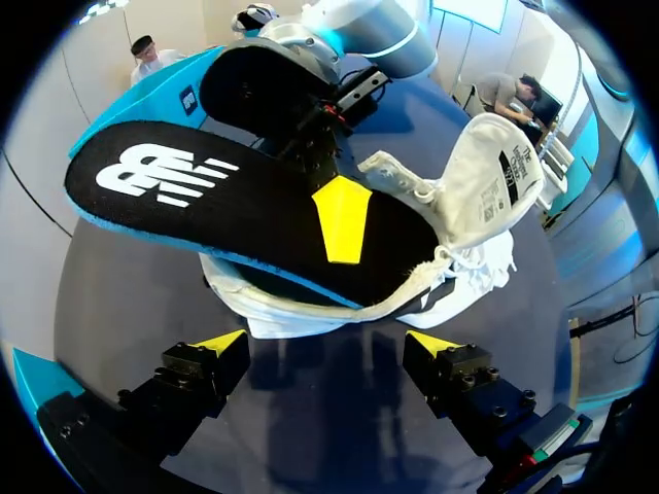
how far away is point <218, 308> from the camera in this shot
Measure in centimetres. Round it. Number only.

19

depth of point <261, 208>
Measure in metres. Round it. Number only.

0.09

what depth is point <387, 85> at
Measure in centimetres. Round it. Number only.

44

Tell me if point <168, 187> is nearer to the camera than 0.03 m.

No

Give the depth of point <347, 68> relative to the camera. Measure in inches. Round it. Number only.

20

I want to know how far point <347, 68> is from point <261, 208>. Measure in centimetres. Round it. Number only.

71

